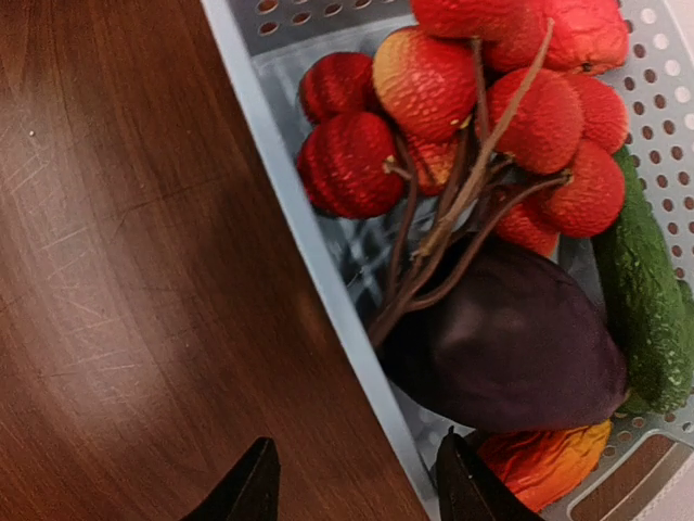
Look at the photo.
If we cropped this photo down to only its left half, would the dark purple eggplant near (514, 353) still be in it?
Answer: no
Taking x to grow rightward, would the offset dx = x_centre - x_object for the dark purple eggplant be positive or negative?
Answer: negative
